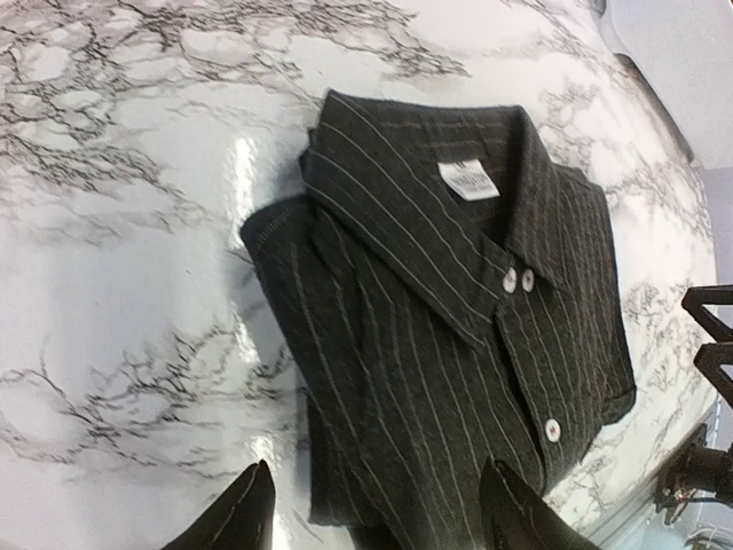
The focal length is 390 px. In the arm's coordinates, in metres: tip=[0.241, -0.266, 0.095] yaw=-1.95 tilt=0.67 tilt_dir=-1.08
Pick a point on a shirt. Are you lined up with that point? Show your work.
Shirt: pixel (447, 311)
Spot straight below the gripper: (292, 408)
Gap right in the image ≈ 0.050 m
Gap up in the image ≈ 0.045 m
Image right, in the arm's axes = (cos(yaw), sin(yaw)) = (cos(-1.95), sin(-1.95)) = (-0.370, -0.929)
Image up, in the arm's axes = (-sin(yaw), cos(yaw)) = (0.929, -0.370)
Move = gap right × image right + gap up × image up = 0.050 × (-0.370, -0.929) + 0.045 × (0.929, -0.370) = (0.023, -0.063) m
Goal = tip + move = (0.241, -0.266) + (0.023, -0.063) = (0.264, -0.329) m
Distance to move = √(0.023² + (-0.063)²) = 0.067 m
Lined up (within 0.02 m)? 0.067 ≥ 0.02, so no
